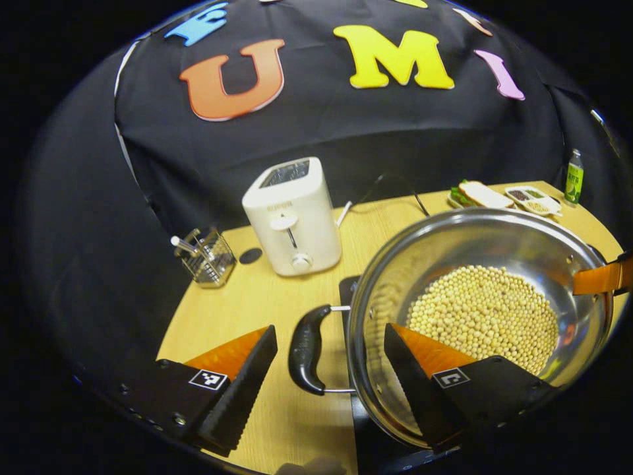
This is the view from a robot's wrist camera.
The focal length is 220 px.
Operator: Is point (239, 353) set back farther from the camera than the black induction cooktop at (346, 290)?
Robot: no
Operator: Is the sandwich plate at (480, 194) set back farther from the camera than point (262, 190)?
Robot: yes
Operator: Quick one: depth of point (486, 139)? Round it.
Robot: around 43 cm
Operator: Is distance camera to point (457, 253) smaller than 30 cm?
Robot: yes
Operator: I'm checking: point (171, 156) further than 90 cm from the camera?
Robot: no
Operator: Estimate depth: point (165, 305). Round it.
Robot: around 50 cm
